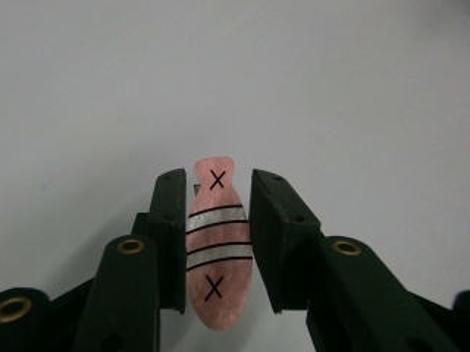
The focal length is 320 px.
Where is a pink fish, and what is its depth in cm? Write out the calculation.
Position in the image: (219, 257)
Endpoints: (219, 157), (219, 329)
Size in the image = 329 - 157 = 172 px
Physical size: about 5.1 cm
Distance = focal length * physical size / size in the image = 320 * 5.1 / 172 = 9.5 cm
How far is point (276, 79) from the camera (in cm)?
20.0
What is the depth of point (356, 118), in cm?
19.1
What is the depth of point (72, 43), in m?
0.196
